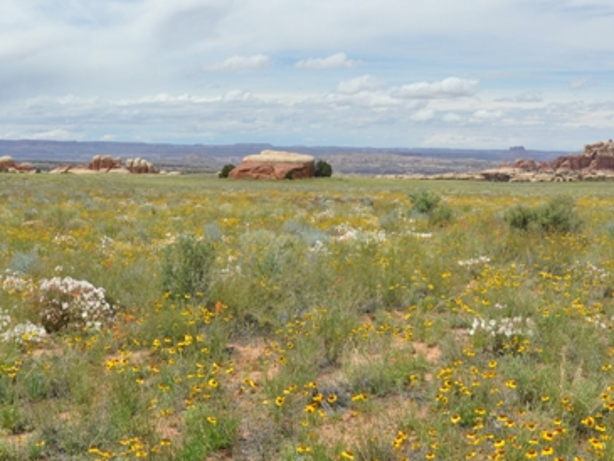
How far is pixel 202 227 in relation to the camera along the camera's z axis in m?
16.9

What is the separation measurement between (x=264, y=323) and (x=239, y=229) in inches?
351

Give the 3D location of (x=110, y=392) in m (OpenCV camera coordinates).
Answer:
(-1.88, 1.55, 5.95)

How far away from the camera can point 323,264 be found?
11.1 m

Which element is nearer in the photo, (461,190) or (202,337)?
(202,337)

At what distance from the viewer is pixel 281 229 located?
677 inches

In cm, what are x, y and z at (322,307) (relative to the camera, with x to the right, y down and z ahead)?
(21, 107, 864)

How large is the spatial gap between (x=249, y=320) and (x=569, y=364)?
4.21 metres

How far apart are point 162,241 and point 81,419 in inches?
354

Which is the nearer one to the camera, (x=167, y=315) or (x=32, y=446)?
(x=32, y=446)

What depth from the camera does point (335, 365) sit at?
22.9 ft

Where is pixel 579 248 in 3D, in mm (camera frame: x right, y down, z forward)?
(5789, 375, 12976)

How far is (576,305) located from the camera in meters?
8.35

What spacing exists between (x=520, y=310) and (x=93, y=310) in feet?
19.1

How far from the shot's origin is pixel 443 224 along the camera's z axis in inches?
730

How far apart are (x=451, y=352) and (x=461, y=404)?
1.62m

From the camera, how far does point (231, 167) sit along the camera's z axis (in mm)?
66624

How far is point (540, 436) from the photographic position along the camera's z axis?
4915 millimetres

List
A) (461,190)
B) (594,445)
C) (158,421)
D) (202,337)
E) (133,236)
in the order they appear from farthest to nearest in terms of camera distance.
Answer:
(461,190) > (133,236) > (202,337) > (158,421) > (594,445)

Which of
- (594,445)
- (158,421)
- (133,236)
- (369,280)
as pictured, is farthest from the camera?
(133,236)

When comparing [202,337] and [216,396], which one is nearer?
[216,396]

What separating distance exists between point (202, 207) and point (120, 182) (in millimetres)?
27915

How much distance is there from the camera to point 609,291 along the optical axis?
9.88 m
